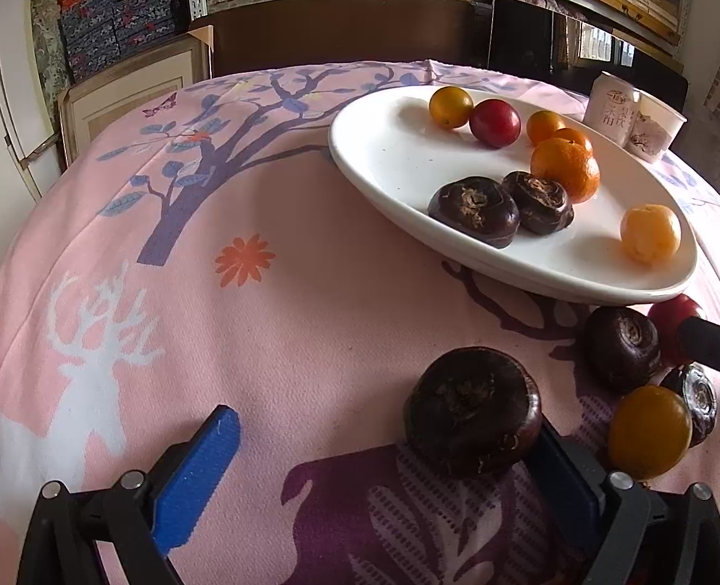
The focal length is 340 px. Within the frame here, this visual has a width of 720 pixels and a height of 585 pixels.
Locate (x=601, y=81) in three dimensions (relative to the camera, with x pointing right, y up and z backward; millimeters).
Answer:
(277, 258, -258)

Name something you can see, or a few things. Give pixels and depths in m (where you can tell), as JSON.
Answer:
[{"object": "white oval plate", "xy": [387, 138], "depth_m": 0.224}, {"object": "red fruit", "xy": [673, 313]}, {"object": "pink printed cloth", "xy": [218, 313], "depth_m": 0.140}, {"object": "yellow-orange fruit", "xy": [649, 432], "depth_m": 0.074}, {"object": "large dark water chestnut", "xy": [473, 411]}]

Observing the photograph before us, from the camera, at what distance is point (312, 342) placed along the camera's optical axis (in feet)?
0.430

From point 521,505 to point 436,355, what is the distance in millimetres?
67

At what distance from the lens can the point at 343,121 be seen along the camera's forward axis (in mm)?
191

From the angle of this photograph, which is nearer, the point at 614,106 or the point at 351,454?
the point at 351,454

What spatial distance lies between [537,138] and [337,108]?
0.625 ft

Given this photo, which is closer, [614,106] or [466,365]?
[466,365]

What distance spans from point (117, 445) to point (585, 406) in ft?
0.633

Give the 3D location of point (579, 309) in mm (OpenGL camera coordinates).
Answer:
(107, -7, -140)

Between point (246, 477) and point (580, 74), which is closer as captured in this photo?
point (246, 477)

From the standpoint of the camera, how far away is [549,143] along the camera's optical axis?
168 millimetres

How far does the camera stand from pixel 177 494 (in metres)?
0.065

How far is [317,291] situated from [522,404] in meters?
0.096

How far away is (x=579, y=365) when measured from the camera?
0.121m

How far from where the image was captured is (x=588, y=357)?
12.0cm

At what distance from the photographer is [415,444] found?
0.309ft

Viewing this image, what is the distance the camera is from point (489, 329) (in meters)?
0.134
